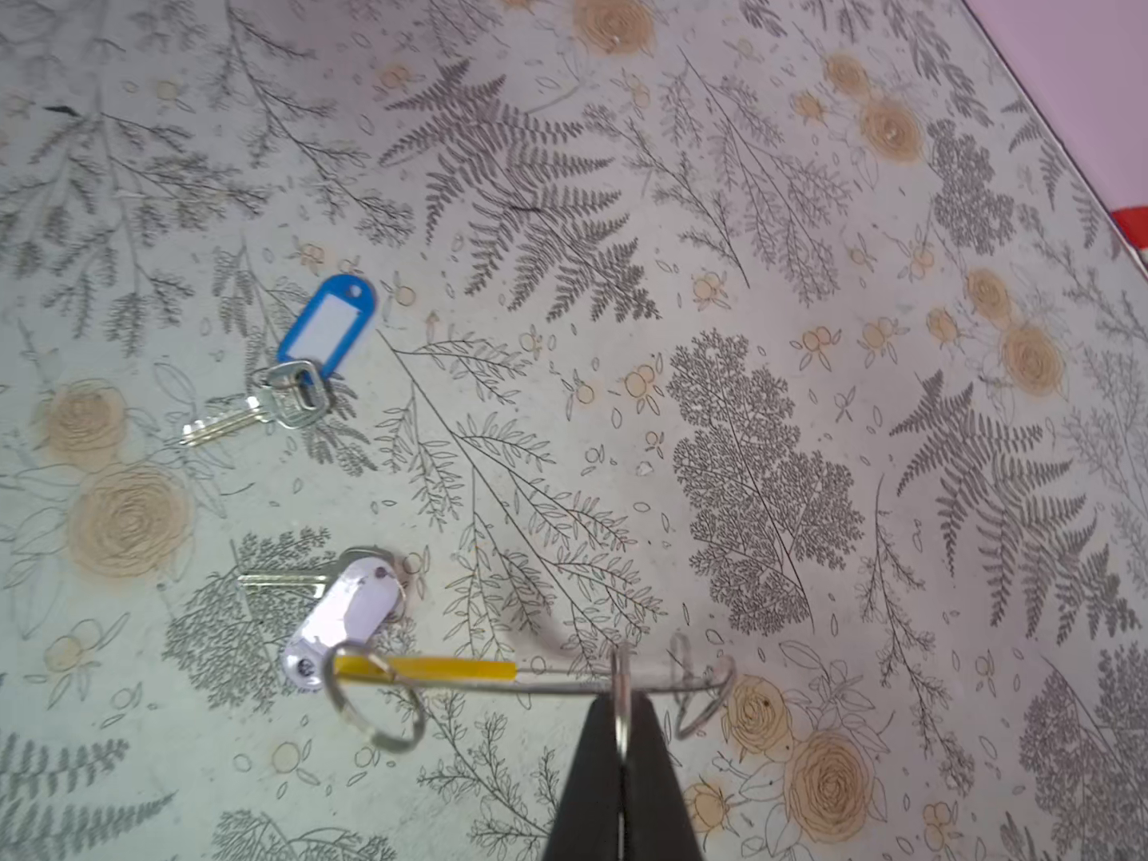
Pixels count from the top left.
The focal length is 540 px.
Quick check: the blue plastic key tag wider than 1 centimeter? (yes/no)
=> yes
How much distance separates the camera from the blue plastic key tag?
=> About 22.7 centimeters.
